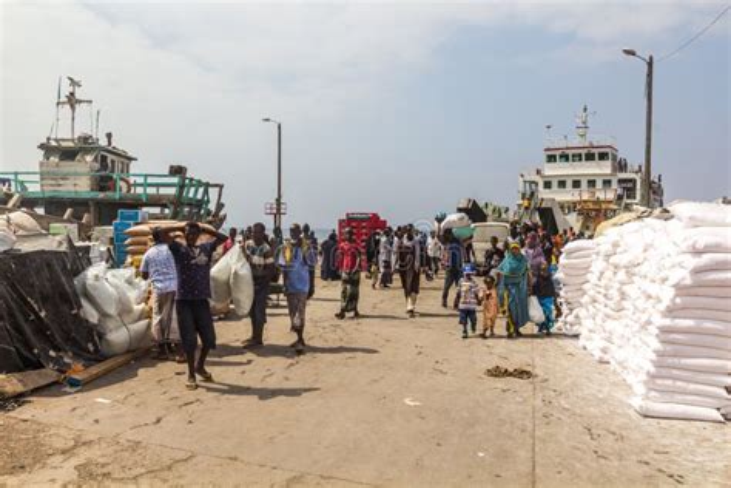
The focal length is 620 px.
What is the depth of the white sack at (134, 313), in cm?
768.9
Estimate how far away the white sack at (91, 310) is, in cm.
718.8
